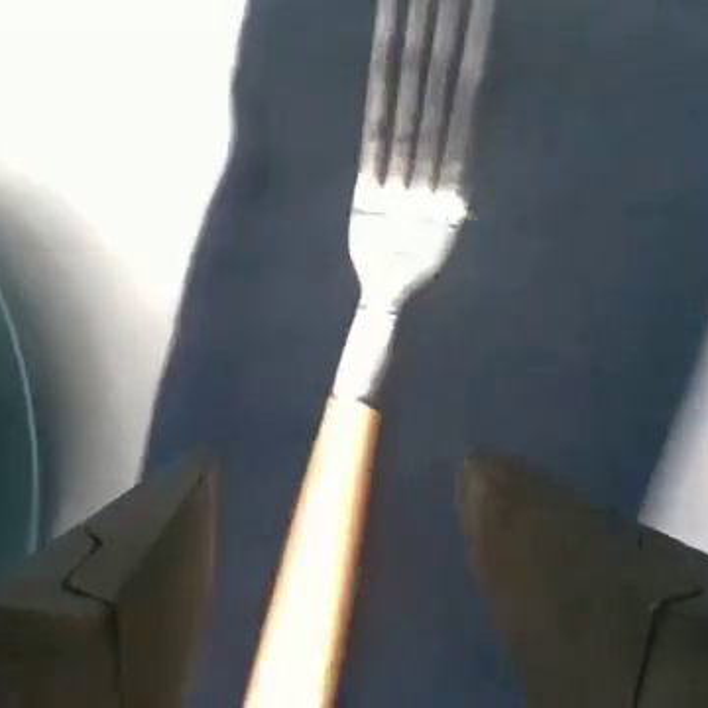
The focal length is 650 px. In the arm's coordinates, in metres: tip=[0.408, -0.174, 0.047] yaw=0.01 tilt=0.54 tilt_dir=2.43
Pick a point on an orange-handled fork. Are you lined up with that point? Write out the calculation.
Orange-handled fork: pixel (358, 374)
Where the gripper would land: (403, 434)
Offset right in the image: about -0.010 m
Offset up in the image: about 0.013 m
Image right, in the arm's axes = (cos(yaw), sin(yaw)) = (cos(0.01), sin(0.01)) = (1.000, 0.010)
Image up, in the arm's axes = (-sin(yaw), cos(yaw)) = (-0.010, 1.000)
Move = offset right * image right + offset up * image up = -0.010 * (1.000, 0.010) + 0.013 * (-0.010, 1.000) = (-0.010, 0.013) m
Target = tip + move = (0.408, -0.174) + (-0.010, 0.013) = (0.398, -0.161) m
Distance to move = sqrt((-0.010)^2 + 0.013^2) = 0.016 m
Lined up (within 0.02 m)? 0.016 < 0.02, so yes
